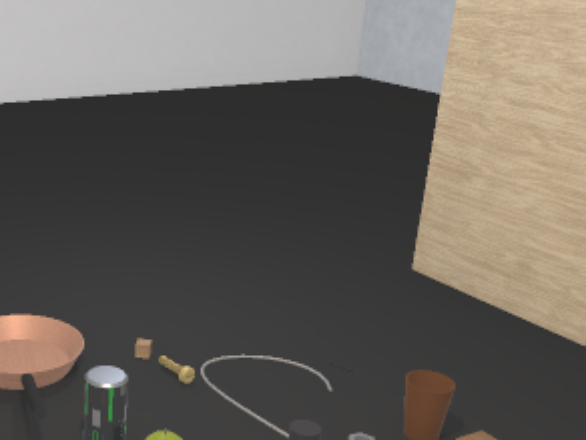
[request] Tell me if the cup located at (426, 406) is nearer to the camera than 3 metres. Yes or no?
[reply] Yes.
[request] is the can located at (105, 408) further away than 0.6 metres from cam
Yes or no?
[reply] Yes.
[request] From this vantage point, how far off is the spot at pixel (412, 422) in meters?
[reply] Approximately 1.5 metres.
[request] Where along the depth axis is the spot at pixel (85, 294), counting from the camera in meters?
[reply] Approximately 1.9 metres.
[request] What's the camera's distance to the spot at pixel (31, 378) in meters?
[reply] Approximately 1.4 metres.
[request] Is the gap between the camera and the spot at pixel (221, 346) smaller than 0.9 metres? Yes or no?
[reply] No.
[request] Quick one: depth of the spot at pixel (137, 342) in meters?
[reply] Approximately 1.6 metres.
